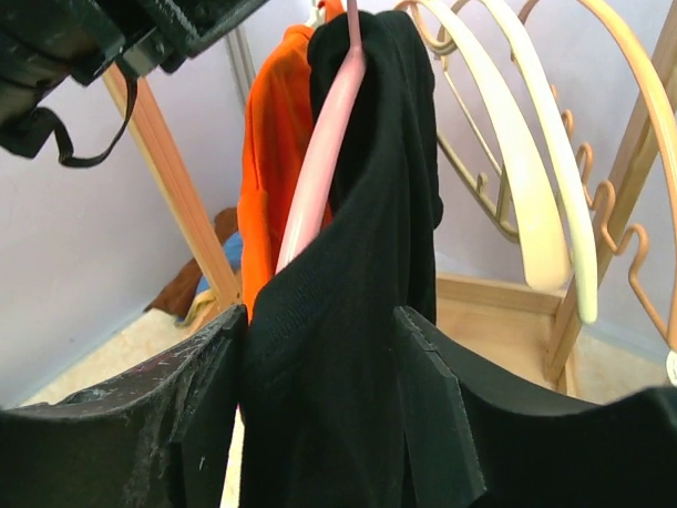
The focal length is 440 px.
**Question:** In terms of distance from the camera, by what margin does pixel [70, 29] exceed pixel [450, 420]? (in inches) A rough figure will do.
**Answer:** ~3in

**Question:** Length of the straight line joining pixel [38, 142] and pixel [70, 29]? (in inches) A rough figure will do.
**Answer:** ~4in

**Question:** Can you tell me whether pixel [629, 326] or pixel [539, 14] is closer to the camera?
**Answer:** Pixel [539, 14]

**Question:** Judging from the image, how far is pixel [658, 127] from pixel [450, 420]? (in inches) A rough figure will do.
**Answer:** ~9in

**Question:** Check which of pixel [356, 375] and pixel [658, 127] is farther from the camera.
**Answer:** Pixel [658, 127]

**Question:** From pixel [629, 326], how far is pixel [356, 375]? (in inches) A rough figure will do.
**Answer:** ~26in

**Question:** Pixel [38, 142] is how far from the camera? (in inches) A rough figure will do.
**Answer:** ~9in

